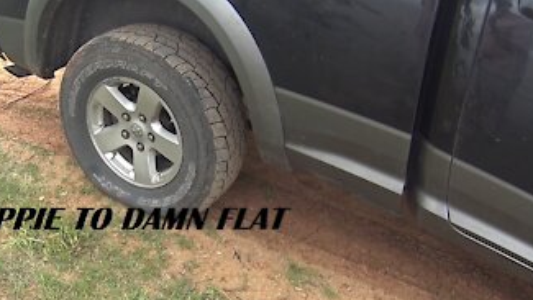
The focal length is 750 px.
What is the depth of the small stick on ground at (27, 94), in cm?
441.0
